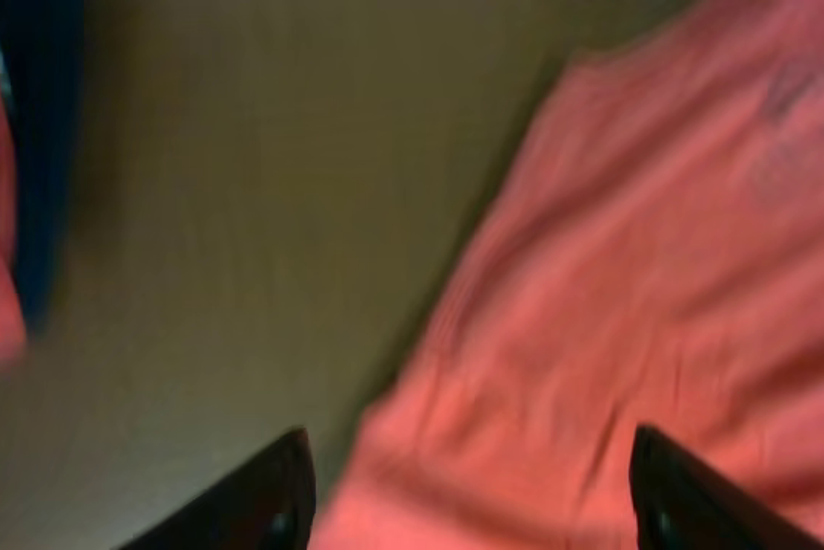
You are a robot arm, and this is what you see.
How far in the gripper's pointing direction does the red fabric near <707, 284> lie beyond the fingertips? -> 18.3 cm
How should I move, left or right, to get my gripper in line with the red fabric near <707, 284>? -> right
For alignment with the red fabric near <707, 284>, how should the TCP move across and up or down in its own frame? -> right 13.4 cm, down 5.8 cm
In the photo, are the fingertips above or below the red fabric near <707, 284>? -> below
